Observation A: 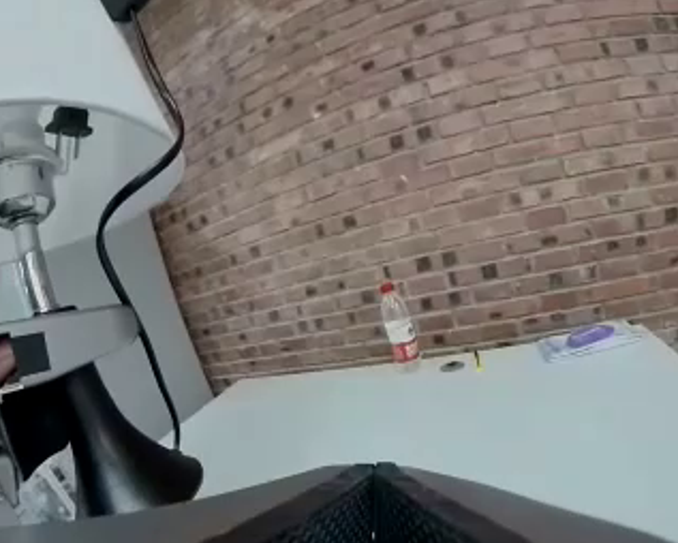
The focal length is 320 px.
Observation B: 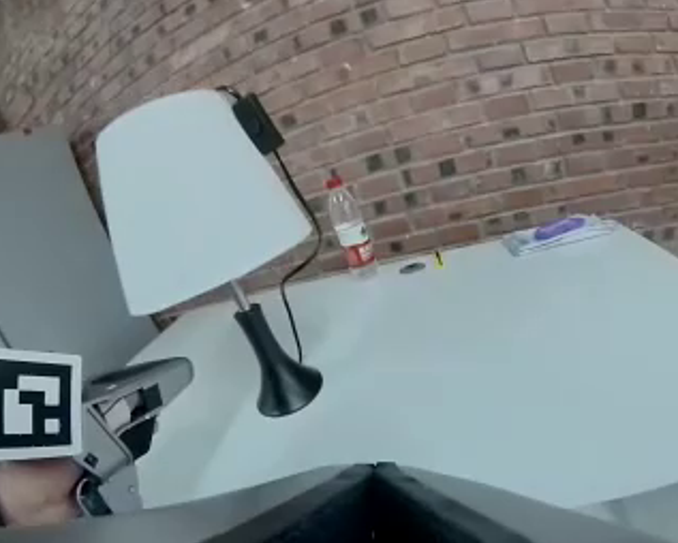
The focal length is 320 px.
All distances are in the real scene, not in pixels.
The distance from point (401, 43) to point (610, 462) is 87.1 cm.
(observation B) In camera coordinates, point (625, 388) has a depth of 23.4 cm.
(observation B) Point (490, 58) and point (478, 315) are 62.8 cm apart.
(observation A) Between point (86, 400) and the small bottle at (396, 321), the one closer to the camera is point (86, 400).
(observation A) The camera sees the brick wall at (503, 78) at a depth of 72.5 cm.
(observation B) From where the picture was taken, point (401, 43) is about 69.3 cm away.
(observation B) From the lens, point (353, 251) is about 68.9 cm away.
